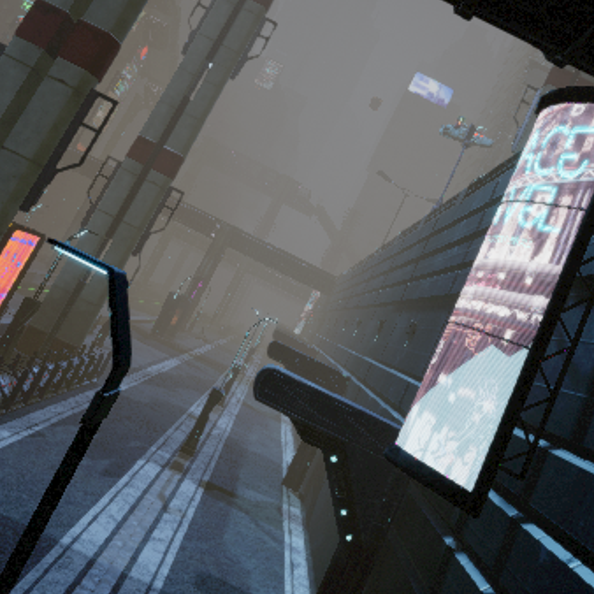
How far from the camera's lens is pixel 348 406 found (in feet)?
37.4

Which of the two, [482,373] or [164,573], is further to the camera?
[164,573]

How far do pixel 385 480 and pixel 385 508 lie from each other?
511 mm

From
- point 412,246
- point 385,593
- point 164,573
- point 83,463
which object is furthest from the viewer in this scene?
point 412,246

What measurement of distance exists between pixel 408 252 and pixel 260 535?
40.7 ft

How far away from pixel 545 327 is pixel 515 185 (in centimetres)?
669

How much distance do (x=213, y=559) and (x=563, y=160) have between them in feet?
40.1

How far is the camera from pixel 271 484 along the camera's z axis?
22.9 metres

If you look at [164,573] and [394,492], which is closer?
[394,492]

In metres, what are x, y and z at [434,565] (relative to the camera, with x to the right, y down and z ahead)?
(2.12, 3.97, 8.84)

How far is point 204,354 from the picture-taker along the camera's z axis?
2052 inches

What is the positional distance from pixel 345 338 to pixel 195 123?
14965 mm

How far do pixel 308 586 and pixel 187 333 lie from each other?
4868 centimetres

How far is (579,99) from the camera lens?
846 cm

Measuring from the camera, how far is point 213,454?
23100 millimetres

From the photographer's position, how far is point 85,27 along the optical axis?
44.3 ft

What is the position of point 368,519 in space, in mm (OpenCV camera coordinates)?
(1433, 4221, 11354)

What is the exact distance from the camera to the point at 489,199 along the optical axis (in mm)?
14986

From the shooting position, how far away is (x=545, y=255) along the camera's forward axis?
31.7 ft

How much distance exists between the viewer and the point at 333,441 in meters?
11.6

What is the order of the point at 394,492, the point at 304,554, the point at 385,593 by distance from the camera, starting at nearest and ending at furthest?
the point at 385,593
the point at 394,492
the point at 304,554

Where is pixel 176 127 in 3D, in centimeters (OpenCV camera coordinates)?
(-518, -751, 2432)

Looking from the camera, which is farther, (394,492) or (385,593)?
(394,492)
